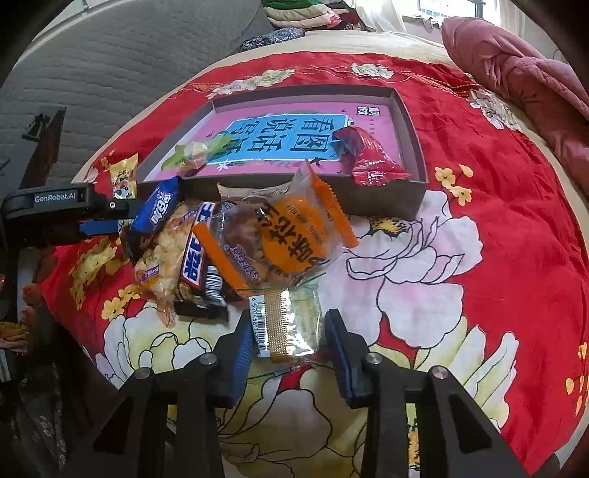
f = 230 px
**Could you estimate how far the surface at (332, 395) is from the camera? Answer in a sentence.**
The scene depth at the surface at (332, 395) is 3.8 inches.

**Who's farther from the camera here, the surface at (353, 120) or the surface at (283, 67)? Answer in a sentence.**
Measured from the camera, the farther of the surface at (353, 120) and the surface at (283, 67) is the surface at (283, 67).

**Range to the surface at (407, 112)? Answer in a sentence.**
The range from the camera to the surface at (407, 112) is 7.1 inches.

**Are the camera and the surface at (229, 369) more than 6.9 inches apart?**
no

